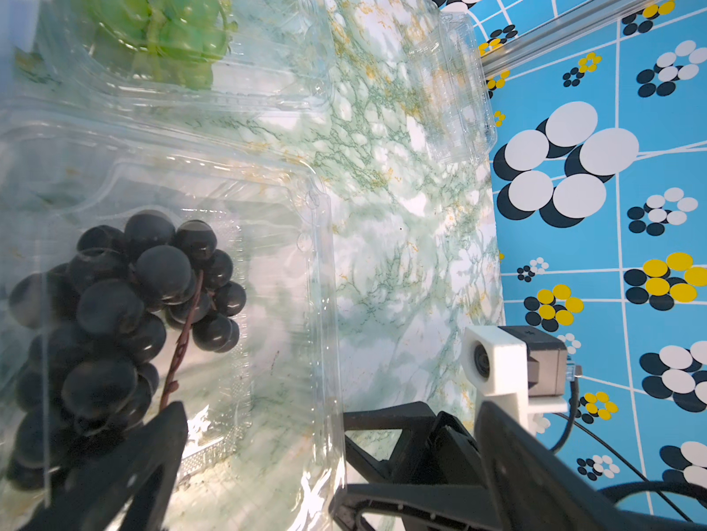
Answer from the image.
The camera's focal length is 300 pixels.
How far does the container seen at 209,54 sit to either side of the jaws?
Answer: 2.7 in left
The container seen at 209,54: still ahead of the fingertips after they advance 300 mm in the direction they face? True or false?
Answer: False
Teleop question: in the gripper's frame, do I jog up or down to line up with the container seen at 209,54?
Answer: Up
